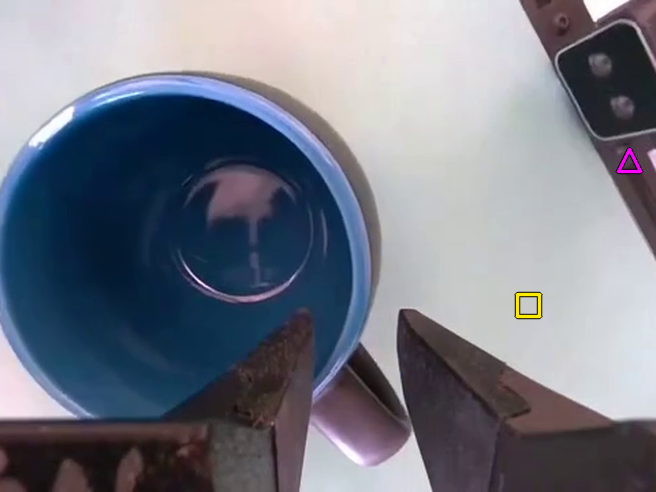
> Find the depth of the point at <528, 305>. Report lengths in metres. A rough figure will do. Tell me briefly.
It's 0.21 m away.
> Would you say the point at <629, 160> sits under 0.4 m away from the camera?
yes
